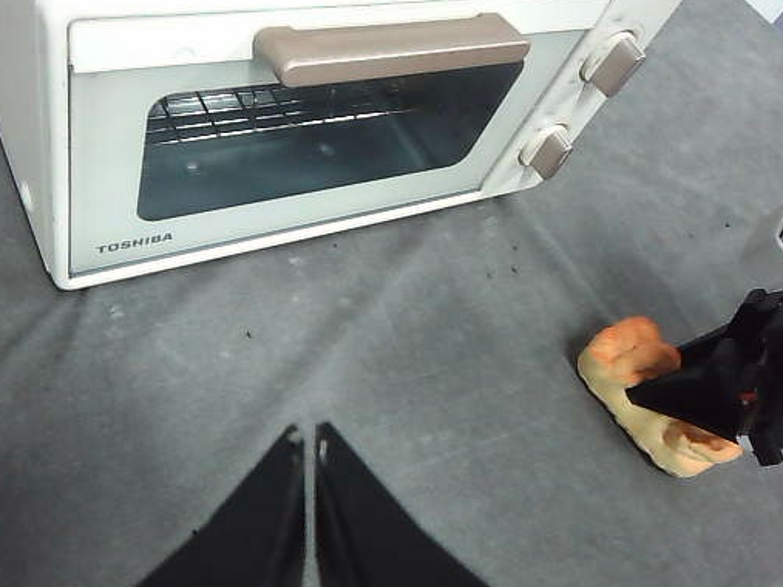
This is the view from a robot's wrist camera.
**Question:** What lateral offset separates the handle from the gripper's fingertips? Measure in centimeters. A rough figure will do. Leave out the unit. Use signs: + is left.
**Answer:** -3

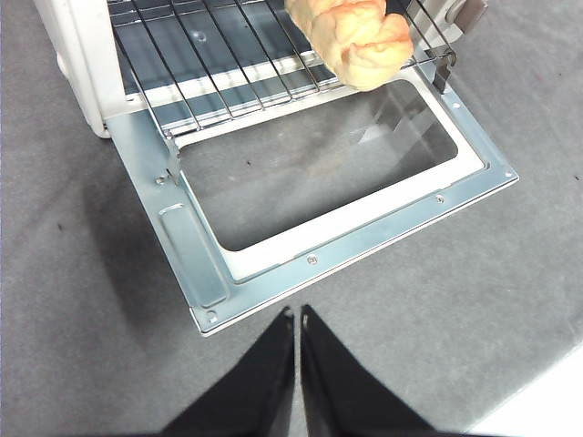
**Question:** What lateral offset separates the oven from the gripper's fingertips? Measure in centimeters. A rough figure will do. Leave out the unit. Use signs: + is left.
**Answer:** 2

